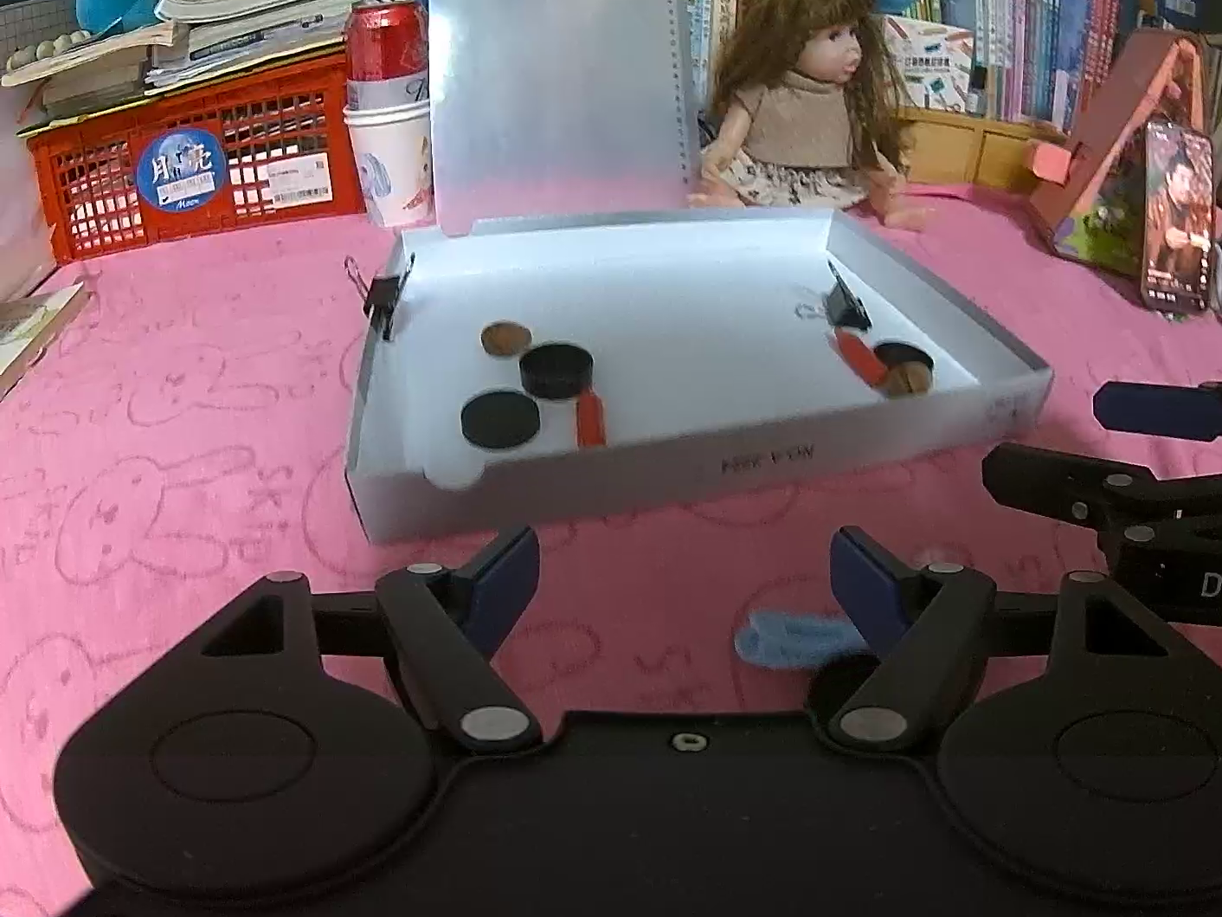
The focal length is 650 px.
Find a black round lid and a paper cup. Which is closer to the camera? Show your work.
Black round lid: pixel (498, 418), depth: about 26.2 cm
Paper cup: pixel (391, 141), depth: about 43.2 cm
Compare the depths: 26.2 < 43.2
Answer: black round lid
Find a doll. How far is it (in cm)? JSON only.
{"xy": [805, 98], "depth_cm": 50.9}
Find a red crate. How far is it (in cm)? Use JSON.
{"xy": [276, 113], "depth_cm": 43.7}
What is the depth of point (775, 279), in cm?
40.3
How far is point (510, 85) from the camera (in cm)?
46.6
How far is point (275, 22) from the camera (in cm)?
38.7
